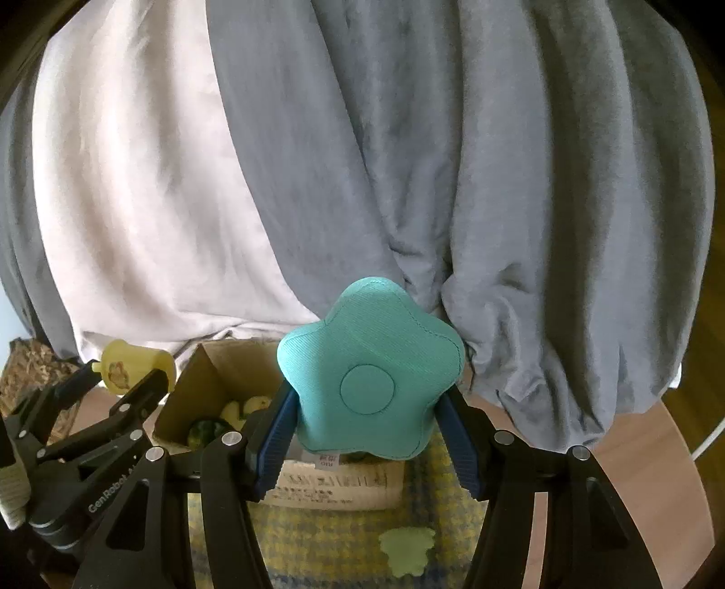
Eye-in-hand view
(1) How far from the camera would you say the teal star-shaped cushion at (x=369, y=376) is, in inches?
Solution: Approx. 3.9 in
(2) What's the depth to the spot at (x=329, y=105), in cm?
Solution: Approx. 21.0 cm
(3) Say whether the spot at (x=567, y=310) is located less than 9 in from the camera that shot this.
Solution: No
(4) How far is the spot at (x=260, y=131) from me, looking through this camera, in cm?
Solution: Approx. 25.4 cm
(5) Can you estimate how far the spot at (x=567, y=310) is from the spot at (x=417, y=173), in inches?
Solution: Approx. 10.8 in
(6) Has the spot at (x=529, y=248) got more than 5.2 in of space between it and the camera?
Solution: Yes
